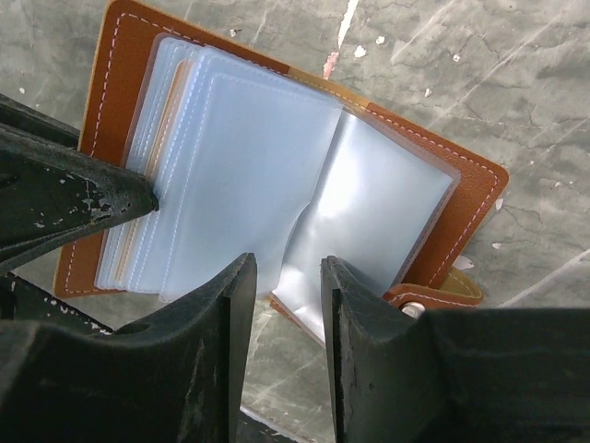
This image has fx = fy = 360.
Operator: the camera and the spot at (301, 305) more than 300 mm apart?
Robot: Nope.
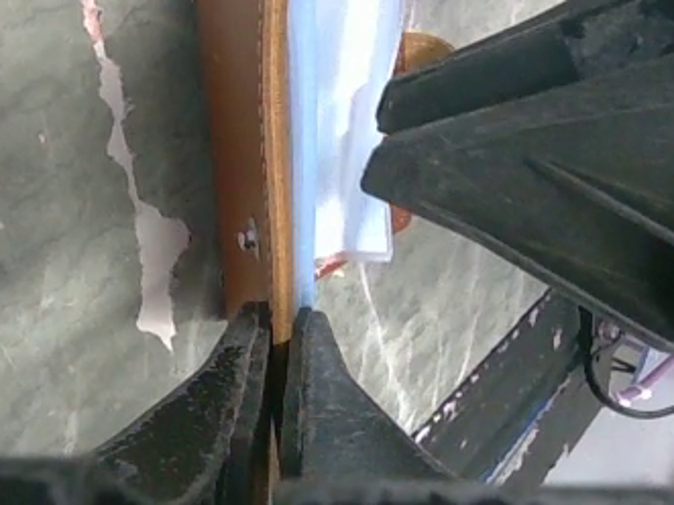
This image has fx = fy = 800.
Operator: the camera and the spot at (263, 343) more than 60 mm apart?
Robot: Yep.
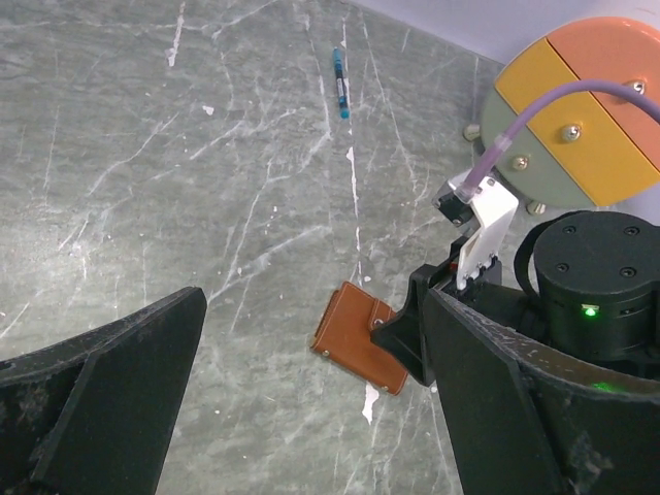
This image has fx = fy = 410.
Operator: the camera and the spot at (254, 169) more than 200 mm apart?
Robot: Yep.
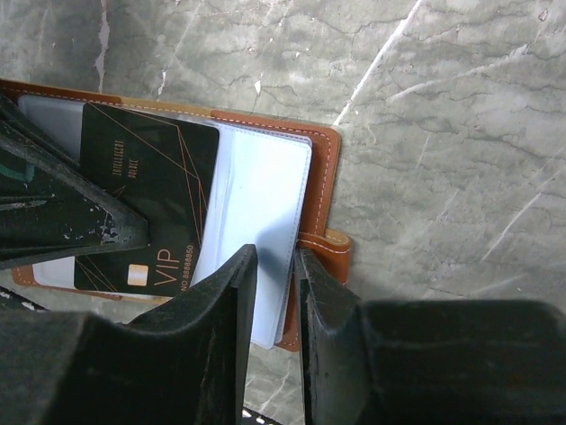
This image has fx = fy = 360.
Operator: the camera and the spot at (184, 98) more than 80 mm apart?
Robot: Yep.
